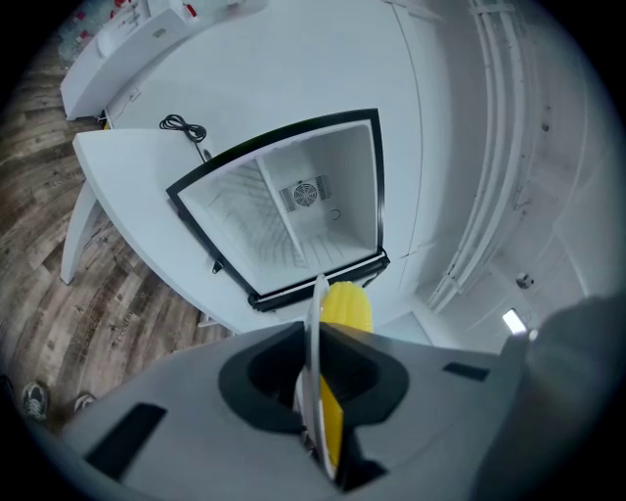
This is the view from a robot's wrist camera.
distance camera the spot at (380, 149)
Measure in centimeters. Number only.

26.6

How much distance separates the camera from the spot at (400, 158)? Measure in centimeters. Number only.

92.8

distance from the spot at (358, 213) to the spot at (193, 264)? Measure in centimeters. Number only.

48.3

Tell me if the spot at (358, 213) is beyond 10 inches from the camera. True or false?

True.

